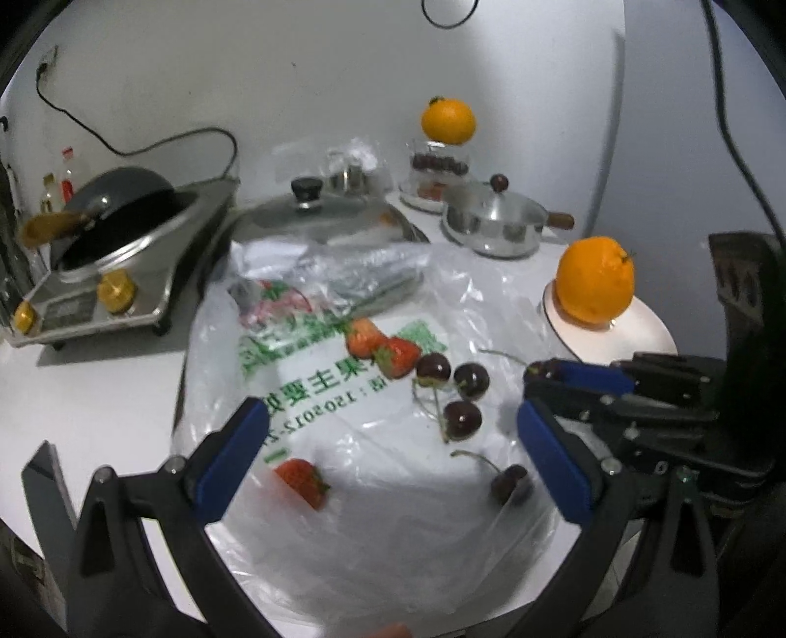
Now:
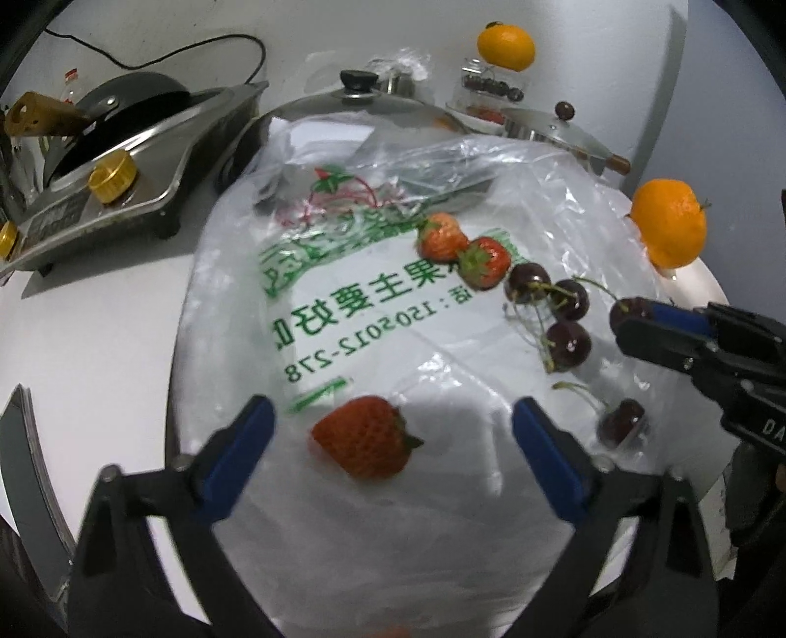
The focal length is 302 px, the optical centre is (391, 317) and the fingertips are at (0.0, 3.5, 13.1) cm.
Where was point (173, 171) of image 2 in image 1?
[163, 289]
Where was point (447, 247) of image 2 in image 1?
[365, 347]
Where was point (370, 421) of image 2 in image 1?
[296, 472]
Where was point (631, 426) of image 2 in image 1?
[514, 486]
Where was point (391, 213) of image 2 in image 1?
[326, 316]
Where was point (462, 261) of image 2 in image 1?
[376, 358]
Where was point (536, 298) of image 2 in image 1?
[438, 382]
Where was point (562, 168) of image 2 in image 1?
[466, 262]
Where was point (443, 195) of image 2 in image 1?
[367, 298]
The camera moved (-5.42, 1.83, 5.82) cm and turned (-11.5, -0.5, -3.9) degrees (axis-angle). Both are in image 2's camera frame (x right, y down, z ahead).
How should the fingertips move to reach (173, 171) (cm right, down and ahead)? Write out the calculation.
Match in image 1: (163, 289)
Lens distortion: too large to triangulate
Depth by eye ≈ 14.6 cm
Right of the camera ≈ -14.8 cm
Down from the camera ≈ -9.9 cm
Offset = (right, down, depth) - fingertips = (-14.8, -9.9, 14.6) - (0.0, 3.5, 13.1) = (-14.8, -13.4, 1.5) cm
Between the fingers? no
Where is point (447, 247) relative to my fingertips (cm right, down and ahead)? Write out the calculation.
Match in image 1: (365, 347)
Lens distortion: small
Corrected for the turn = (365, 347) rotated by (11.5, 0.5, 3.9) degrees = (368, 284)
Parallax in x = 368 - 447 = -79 px
Pixels from centre = 368 - 391 = -23 px
Depth = (focal length * move right - pixels from centre * move ahead) / parallax = (302 * (-5.42) - (-23) * 5.82) / (-79) = (-1636.84 - (-133.86)) / (-79) = -1502.98 / (-79) = 19.0 cm
Right of the camera ≈ 3.7 cm
Down from the camera ≈ -4.6 cm
Offset = (right, down, depth) - fingertips = (3.7, -4.6, 19.0) - (0.0, 3.5, 13.1) = (3.7, -8.1, 5.9) cm
Between the fingers? no
